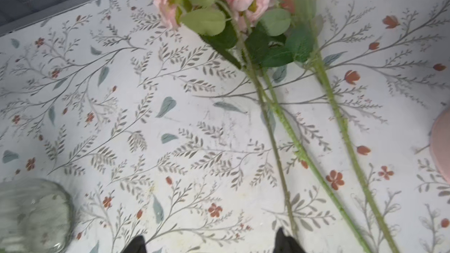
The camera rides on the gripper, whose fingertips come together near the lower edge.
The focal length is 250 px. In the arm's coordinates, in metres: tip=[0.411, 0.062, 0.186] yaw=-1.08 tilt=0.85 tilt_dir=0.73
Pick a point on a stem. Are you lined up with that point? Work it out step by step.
Stem: pixel (320, 69)
Going straight down, the gripper lands at: (260, 223)
Gap right in the image ≈ 0.074 m
Gap up in the image ≈ 0.145 m
Image right, in the arm's axes = (cos(yaw), sin(yaw)) = (cos(-1.08), sin(-1.08)) = (0.471, -0.882)
Image up, in the arm's axes = (-sin(yaw), cos(yaw)) = (0.882, 0.471)
Move = gap right × image right + gap up × image up = 0.074 × (0.471, -0.882) + 0.145 × (0.882, 0.471) = (0.163, 0.003) m
New position = tip + move = (0.411, 0.062) + (0.163, 0.003) = (0.574, 0.065) m
Length of the move = √(0.163² + 0.003²) = 0.163 m
Lined up (within 0.02 m)? 0.163 ≥ 0.02, so no
